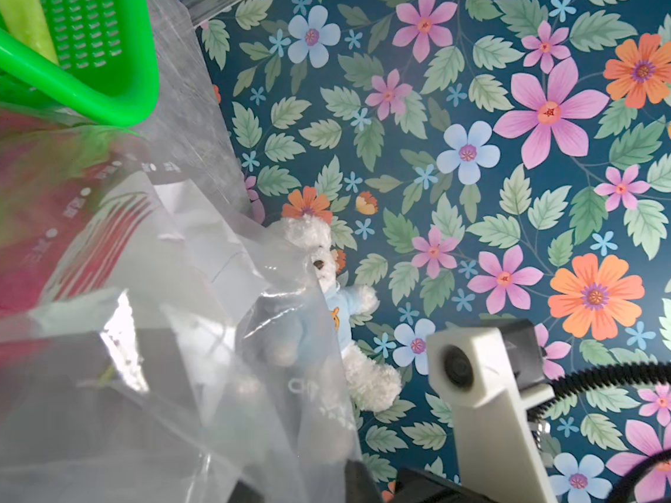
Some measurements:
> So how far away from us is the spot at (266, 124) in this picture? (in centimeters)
I'd estimate 67.8 centimeters.
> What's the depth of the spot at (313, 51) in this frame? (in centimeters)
64.8 centimeters, roughly.
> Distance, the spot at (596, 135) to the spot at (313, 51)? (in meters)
My estimate is 0.441 meters.
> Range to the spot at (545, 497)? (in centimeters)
I'd say 18.1 centimeters.
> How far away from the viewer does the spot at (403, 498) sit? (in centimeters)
Close to 16.5 centimeters.
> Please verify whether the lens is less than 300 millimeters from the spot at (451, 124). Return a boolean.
False
